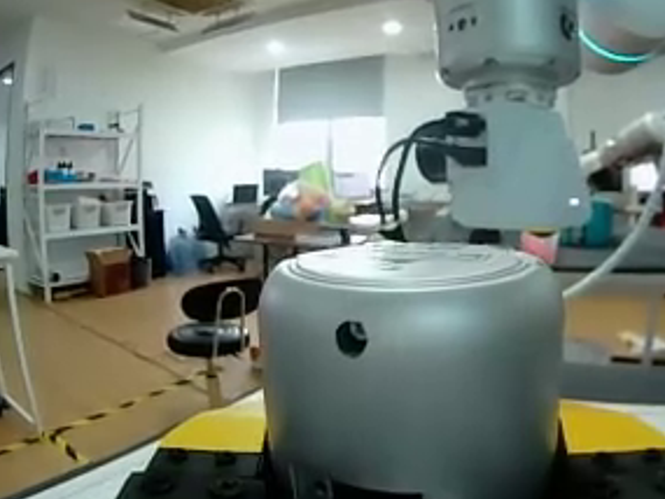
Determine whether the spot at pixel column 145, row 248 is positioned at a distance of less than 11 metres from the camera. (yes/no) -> Yes
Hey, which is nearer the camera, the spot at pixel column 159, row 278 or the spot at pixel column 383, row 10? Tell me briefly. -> Closer: the spot at pixel column 383, row 10
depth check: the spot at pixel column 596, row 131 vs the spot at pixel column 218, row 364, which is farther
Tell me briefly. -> Looks like the spot at pixel column 596, row 131.
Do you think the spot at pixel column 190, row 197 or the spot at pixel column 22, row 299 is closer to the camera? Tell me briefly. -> That's the spot at pixel column 22, row 299.
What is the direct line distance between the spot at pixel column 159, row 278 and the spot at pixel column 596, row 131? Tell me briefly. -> Around 4.63 metres.
